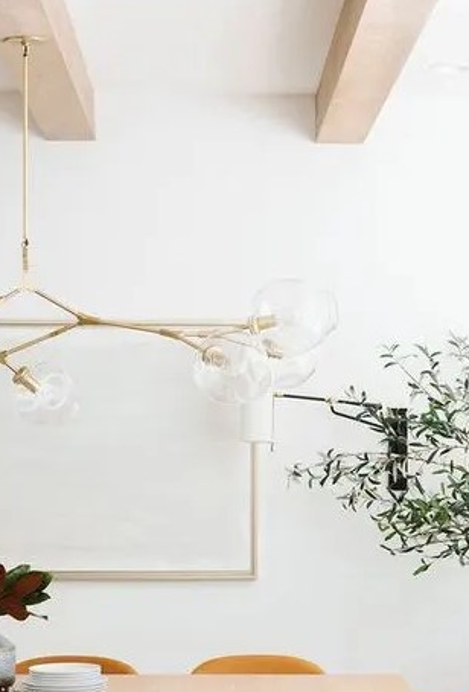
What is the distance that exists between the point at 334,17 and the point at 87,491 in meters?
2.19

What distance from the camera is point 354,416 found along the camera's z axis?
6.17 metres

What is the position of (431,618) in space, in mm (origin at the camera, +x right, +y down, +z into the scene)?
(810, 1115, 6261)

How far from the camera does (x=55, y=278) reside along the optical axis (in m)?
6.34

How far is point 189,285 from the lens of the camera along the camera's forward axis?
635 centimetres

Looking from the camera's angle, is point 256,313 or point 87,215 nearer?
point 256,313

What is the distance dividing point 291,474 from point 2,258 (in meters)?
1.48

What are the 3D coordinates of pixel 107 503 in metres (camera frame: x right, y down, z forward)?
(-0.52, 0.64, 6.25)

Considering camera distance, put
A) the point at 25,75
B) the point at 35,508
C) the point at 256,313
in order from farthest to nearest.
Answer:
the point at 35,508, the point at 25,75, the point at 256,313

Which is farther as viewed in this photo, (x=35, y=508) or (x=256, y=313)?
(x=35, y=508)

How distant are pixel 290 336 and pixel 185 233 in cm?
266

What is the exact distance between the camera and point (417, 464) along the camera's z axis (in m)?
6.30

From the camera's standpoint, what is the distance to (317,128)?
20.6 feet

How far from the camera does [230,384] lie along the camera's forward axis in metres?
4.02

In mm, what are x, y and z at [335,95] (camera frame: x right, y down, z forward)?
(360, -888, 5521)

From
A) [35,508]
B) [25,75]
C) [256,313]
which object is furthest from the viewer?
[35,508]

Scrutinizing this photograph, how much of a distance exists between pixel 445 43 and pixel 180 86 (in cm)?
118

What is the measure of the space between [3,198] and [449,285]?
1.87 meters

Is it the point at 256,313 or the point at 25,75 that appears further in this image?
the point at 25,75

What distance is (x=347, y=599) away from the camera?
626 centimetres

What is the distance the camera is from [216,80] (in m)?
6.15

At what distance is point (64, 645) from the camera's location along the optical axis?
6251 millimetres

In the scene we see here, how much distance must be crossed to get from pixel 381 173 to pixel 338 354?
2.53ft
